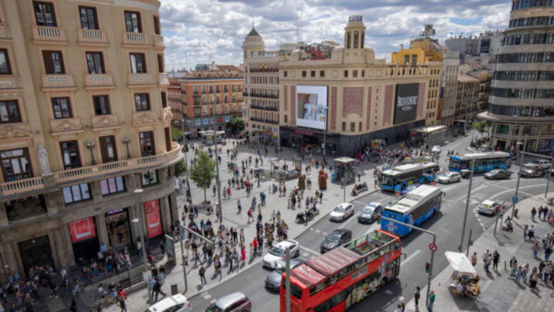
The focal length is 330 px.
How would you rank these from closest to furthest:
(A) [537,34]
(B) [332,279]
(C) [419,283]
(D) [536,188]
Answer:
(B) [332,279] < (C) [419,283] < (D) [536,188] < (A) [537,34]

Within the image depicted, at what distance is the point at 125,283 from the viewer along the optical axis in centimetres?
2442

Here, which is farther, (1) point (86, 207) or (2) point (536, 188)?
(2) point (536, 188)

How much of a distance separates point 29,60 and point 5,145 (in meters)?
6.11

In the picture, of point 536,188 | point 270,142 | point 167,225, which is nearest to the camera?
point 167,225

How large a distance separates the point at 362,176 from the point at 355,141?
12056mm

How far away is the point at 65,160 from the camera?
1009 inches

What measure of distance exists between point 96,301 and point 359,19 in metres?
54.5

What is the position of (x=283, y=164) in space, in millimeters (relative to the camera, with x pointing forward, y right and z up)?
(56094, 1012, -1453)

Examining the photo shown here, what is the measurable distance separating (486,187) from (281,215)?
28381mm

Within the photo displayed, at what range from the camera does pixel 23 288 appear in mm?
23141

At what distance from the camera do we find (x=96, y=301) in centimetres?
2245

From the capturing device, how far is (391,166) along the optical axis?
5266 cm

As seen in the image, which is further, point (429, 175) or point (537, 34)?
point (537, 34)

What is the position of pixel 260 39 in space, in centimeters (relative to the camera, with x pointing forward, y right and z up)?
(7894, -391, 2761)

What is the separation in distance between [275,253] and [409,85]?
5684 cm

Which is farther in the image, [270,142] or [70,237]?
[270,142]

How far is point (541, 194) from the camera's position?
134 ft

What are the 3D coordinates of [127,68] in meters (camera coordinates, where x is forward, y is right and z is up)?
(27.02, -12.16, 7.10)

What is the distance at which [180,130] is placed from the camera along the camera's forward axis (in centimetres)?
6869

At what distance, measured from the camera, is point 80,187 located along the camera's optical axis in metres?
26.3

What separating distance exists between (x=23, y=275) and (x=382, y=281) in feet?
85.4

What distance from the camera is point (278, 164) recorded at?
55938mm
